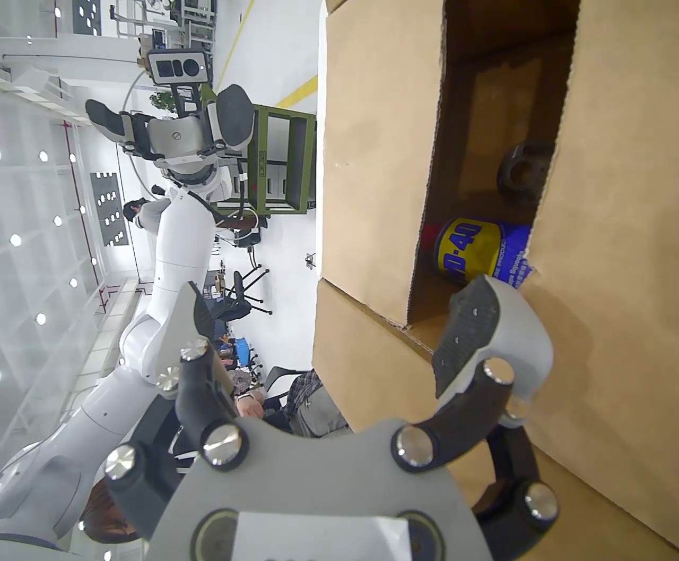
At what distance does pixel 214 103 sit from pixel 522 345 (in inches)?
12.68

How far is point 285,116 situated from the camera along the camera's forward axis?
139.6cm

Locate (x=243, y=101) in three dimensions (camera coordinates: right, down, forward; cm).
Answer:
(-9.0, -17.2, 24.7)

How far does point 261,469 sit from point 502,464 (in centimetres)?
6.6

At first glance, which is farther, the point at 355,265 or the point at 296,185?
the point at 296,185

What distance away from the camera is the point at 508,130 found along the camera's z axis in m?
0.220

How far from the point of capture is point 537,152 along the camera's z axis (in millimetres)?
190

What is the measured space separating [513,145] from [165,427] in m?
0.307

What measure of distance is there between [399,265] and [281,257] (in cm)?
264.4

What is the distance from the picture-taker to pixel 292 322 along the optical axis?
8.617 ft

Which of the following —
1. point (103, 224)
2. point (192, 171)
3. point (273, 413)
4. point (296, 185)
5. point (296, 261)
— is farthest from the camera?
point (103, 224)

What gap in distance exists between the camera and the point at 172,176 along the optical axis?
33.0 cm

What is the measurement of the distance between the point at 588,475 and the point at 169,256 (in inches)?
19.87

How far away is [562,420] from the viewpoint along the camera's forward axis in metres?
0.098

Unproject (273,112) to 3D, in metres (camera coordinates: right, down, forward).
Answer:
(-0.323, -0.872, 1.352)

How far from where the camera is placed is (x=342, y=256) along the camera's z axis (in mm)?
230

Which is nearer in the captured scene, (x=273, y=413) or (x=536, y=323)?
(x=536, y=323)

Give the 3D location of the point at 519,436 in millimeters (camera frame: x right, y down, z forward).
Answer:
(55, 48, 70)

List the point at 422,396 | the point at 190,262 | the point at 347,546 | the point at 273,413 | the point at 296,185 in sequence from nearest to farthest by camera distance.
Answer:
the point at 347,546 < the point at 422,396 < the point at 190,262 < the point at 273,413 < the point at 296,185

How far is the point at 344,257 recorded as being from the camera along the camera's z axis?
22.8 centimetres

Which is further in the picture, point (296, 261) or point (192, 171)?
point (296, 261)

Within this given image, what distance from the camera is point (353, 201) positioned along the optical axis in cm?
20.4

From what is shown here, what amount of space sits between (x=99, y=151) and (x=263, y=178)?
5.926 meters
